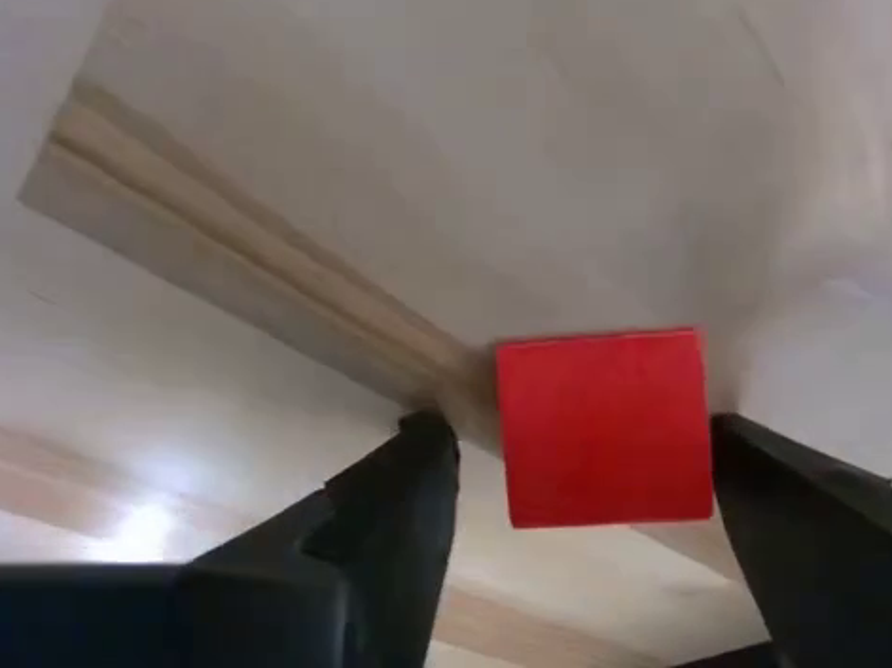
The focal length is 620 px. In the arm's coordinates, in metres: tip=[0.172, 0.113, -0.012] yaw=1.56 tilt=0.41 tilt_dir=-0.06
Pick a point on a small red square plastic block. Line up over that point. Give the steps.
Small red square plastic block: at (603, 426)
Where the gripper would land: (593, 435)
Gap right in the picture ≈ 0.000 m
Gap up in the picture ≈ 0.016 m
Picture right, in the arm's axes = (cos(yaw), sin(yaw)) = (cos(1.56), sin(1.56)) = (0.011, 1.000)
Picture up, in the arm's axes = (-sin(yaw), cos(yaw)) = (-1.000, 0.011)
Move = gap right × picture right + gap up × picture up = 0.000 × (0.011, 1.000) + 0.016 × (-1.000, 0.011) = (-0.016, 0.000) m
New position = tip + move = (0.172, 0.113) + (-0.016, 0.000) = (0.156, 0.113) m
Distance to move = √((-0.016)² + 0.000²) = 0.016 m
Lined up to begin with (within 0.02 m)? 0.016 < 0.02, so yes
